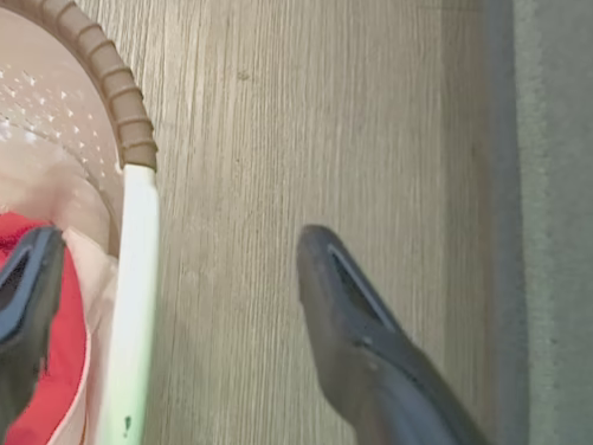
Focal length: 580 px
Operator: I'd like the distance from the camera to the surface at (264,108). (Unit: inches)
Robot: ~13 in
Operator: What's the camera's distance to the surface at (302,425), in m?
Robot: ~0.30 m
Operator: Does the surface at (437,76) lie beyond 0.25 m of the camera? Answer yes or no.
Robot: Yes
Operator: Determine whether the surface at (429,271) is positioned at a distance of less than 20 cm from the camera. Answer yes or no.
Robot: No
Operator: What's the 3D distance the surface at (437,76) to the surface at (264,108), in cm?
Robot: ~10 cm
